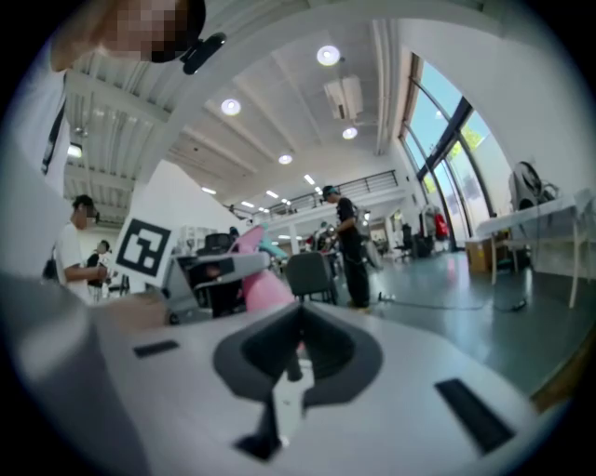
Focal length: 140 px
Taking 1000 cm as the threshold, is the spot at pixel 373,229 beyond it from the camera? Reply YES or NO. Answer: NO
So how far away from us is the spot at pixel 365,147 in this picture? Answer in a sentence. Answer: The depth of the spot at pixel 365,147 is 544 cm.
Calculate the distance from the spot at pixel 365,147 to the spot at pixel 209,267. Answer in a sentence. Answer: The spot at pixel 209,267 lies at a distance from the spot at pixel 365,147 of about 720 cm.
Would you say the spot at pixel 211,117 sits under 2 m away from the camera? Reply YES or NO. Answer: NO
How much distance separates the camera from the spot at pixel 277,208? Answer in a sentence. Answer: From the lens, the spot at pixel 277,208 is about 745 cm away.
